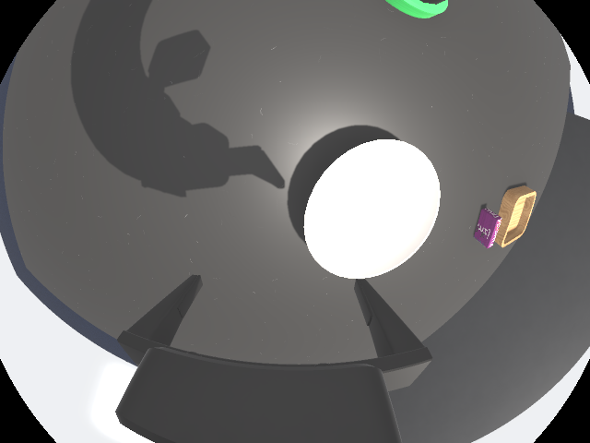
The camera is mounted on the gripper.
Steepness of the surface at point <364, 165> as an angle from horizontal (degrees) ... 29
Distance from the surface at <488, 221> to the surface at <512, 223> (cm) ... 15
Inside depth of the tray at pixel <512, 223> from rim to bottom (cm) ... 2
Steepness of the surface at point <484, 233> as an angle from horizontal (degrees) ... 90
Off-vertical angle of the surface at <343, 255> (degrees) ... 48
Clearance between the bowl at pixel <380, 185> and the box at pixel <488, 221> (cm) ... 14
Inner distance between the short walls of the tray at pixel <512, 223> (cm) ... 11
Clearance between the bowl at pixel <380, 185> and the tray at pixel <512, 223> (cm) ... 21
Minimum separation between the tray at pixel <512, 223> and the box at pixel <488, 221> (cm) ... 5
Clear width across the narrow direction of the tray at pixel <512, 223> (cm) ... 9
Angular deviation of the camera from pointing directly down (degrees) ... 29
